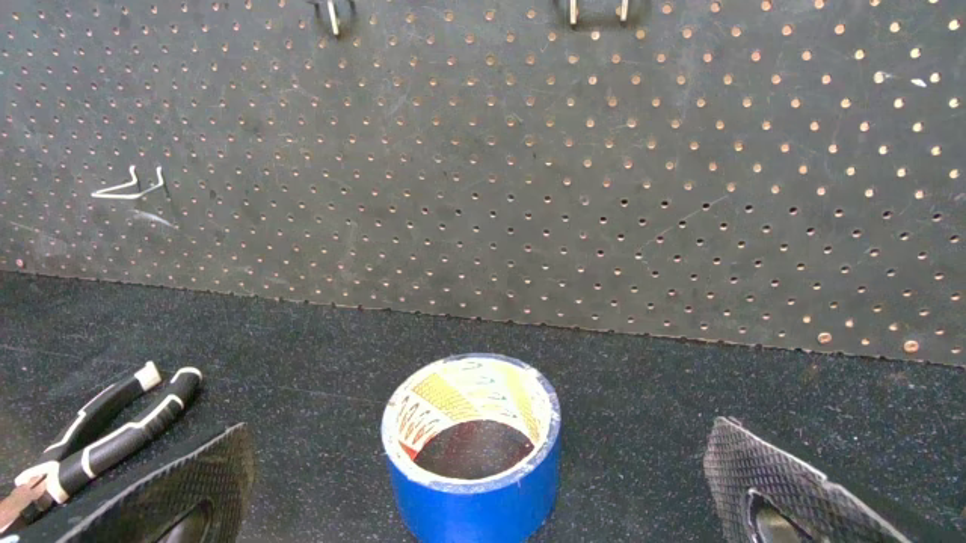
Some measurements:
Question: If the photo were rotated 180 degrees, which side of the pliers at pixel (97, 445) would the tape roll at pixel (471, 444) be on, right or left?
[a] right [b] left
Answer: b

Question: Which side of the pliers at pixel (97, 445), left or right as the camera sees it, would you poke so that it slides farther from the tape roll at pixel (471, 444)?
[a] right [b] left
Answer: a

